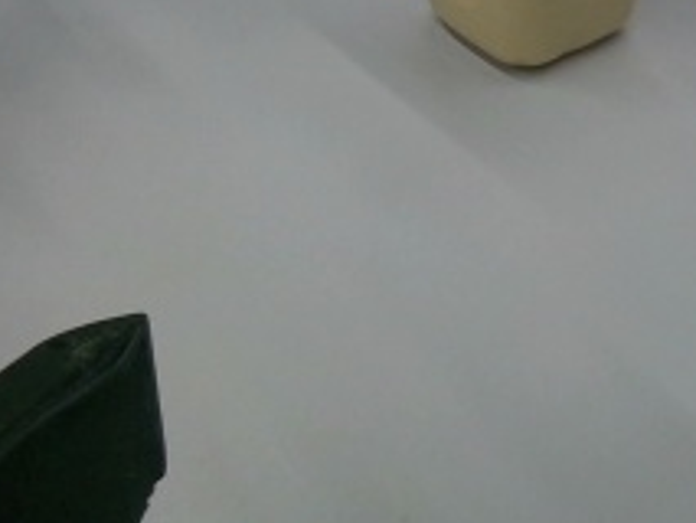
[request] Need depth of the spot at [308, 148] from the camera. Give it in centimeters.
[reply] 31.0 cm
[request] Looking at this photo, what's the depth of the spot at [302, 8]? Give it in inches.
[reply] 15.3 in
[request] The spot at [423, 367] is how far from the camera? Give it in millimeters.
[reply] 230 mm
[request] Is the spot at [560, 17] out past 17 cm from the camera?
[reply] Yes
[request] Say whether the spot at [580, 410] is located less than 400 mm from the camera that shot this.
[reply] Yes
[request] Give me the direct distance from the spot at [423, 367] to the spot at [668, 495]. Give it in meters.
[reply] 0.084 m
